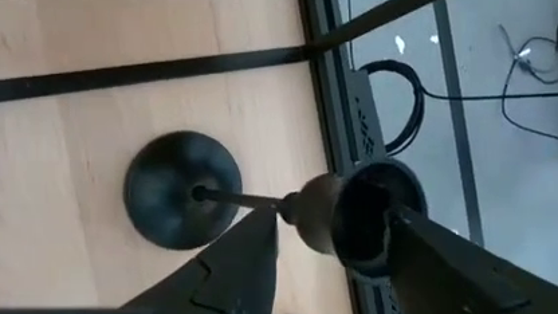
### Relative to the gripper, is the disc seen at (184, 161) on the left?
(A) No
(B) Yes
(B)

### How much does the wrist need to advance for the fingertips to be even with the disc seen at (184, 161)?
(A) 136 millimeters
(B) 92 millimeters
(A)

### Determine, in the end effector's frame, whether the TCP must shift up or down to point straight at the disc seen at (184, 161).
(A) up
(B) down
(B)

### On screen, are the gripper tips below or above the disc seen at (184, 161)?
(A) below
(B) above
(A)

